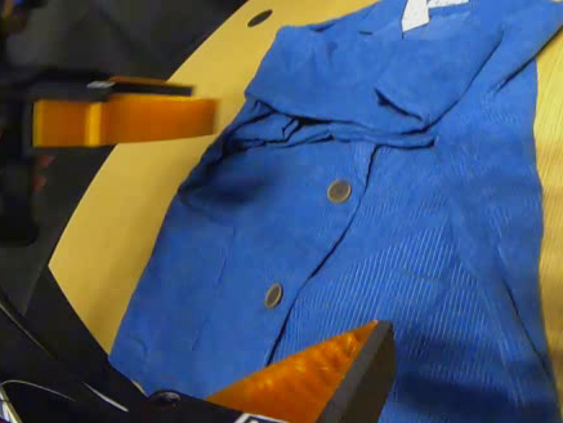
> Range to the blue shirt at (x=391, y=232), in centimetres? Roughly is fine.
29 cm
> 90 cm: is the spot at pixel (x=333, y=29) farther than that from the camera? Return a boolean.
false
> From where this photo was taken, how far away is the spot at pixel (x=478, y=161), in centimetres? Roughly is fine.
27 cm
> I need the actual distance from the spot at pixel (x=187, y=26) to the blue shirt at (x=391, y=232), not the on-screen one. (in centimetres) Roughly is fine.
97 cm
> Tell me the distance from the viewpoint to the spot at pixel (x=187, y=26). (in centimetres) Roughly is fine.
100 cm
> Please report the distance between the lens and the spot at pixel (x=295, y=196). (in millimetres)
364 mm
